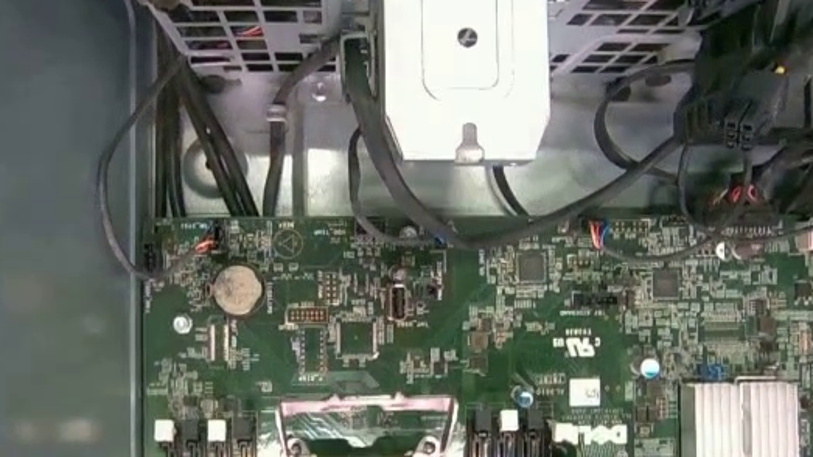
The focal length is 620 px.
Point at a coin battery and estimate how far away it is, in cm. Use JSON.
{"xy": [233, 286], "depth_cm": 25.2}
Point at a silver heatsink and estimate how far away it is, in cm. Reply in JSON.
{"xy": [743, 432], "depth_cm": 25.4}
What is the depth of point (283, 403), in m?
0.258
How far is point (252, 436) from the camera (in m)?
0.248
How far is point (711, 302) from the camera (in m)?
0.263
